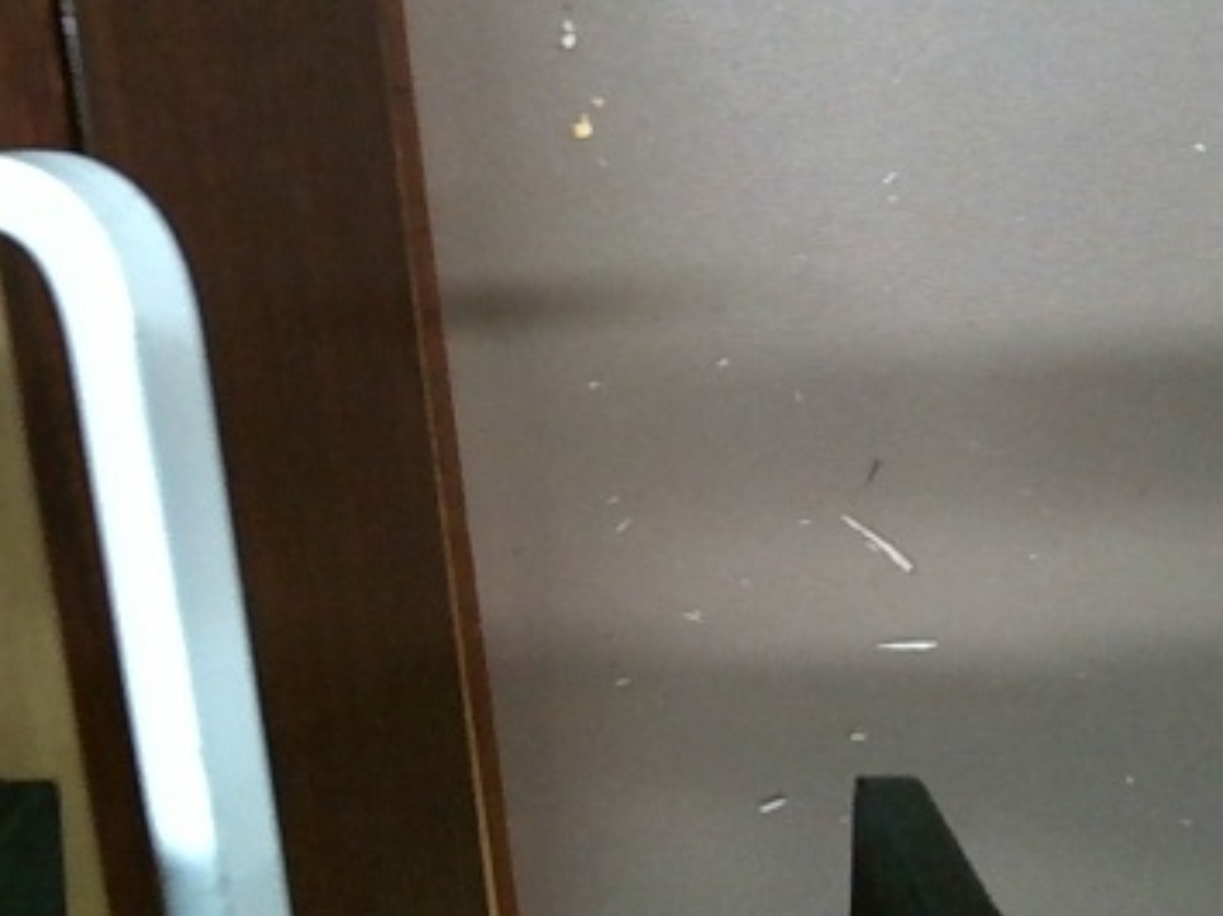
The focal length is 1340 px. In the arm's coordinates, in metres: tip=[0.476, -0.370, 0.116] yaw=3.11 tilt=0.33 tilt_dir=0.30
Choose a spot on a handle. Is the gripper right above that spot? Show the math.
Handle: at (142, 614)
Where the gripper would land: (677, 503)
Gap right in the picture ≈ -0.021 m
Gap up in the picture ≈ 0.037 m, ignoring height (the point only appears below the landing spot because of the viewpoint)
Picture right, in the arm's axes = (cos(yaw), sin(yaw)) = (cos(3.11), sin(3.11)) = (-1.000, 0.032)
Picture up, in the arm's axes = (-sin(yaw), cos(yaw)) = (-0.032, -1.000)
Move = gap right × picture right + gap up × picture up = -0.021 × (-1.000, 0.032) + 0.037 × (-0.032, -1.000) = (0.020, -0.038) m
New position = tip + move = (0.476, -0.370) + (0.020, -0.038) = (0.496, -0.408) m
Distance to move = √(0.020² + (-0.038)²) = 0.043 m
Lined up (within 0.02 m)? 0.043 ≥ 0.02, so no
